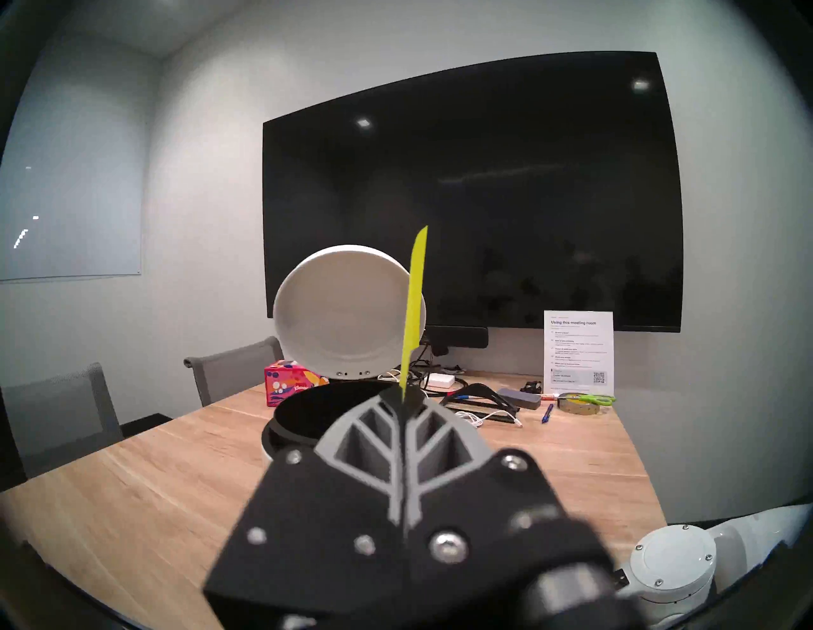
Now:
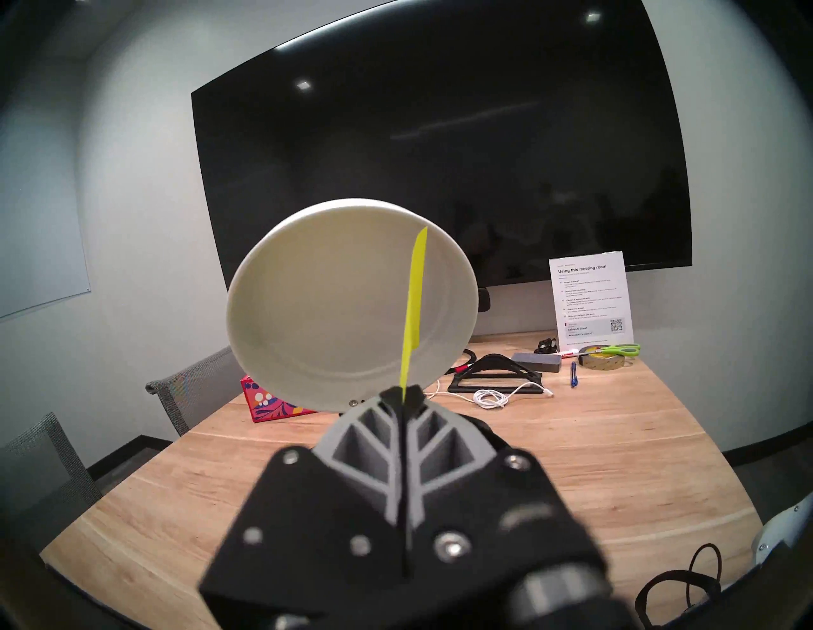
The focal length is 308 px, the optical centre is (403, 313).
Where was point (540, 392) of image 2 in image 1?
[512, 421]
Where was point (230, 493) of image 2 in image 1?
[238, 451]
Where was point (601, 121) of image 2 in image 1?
[607, 194]
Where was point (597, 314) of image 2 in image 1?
[582, 365]
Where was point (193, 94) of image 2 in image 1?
[265, 124]
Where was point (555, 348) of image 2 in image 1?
[539, 390]
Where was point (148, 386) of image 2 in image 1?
[185, 360]
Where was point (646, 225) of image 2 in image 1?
[638, 291]
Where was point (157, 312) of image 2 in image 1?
[199, 302]
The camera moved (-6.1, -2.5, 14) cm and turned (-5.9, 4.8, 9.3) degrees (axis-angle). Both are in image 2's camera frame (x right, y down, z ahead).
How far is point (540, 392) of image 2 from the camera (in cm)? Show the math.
Match in image 1: (512, 421)
Lens distortion: small
With the camera's turn undone = (512, 421) rotated by (5.9, -4.8, -9.3) degrees = (494, 368)
Shift in x = 494 - 540 = -46 px
Pixels from centre = 494 - 403 = 91 px
Depth = (focal length * move right - pixels from centre * move ahead) / shift = (308 * (-6.1) - 91 * 14) / (-46) = (-1878.8 - 1274) / (-46) = -3152.8 / (-46) = 68.5 cm
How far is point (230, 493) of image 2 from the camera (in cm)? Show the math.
Match in image 1: (238, 451)
Lens distortion: too large to triangulate
Estimated depth ~ 50.5 cm
